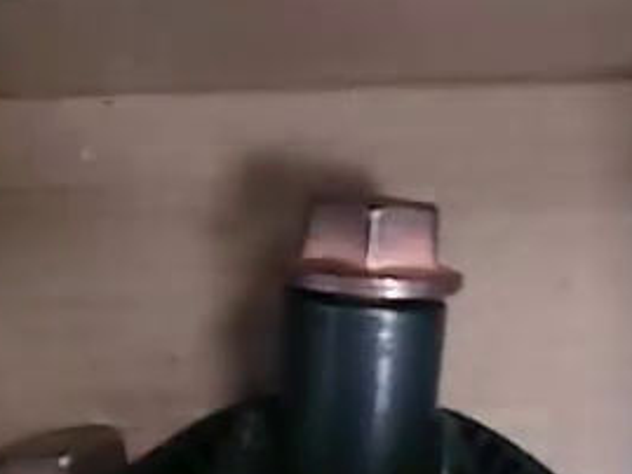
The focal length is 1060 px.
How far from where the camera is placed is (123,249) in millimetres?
141

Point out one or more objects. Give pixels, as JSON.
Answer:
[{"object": "brown cardboard box", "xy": [316, 24]}]

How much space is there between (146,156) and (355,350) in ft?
0.14

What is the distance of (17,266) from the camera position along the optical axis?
141mm

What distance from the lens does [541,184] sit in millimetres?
140

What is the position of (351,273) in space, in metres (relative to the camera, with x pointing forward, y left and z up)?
(0.118, -0.004, -0.004)

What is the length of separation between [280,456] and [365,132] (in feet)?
0.15

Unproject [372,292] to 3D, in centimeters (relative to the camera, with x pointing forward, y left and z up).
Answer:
(11.7, -0.6, -0.6)

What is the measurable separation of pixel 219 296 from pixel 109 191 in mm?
20

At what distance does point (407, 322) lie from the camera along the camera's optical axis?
0.389ft

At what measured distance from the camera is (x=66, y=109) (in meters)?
0.14

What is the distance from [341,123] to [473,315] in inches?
1.23

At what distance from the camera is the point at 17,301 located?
141mm

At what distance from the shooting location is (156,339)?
0.14 m

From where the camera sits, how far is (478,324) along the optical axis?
14.1 cm
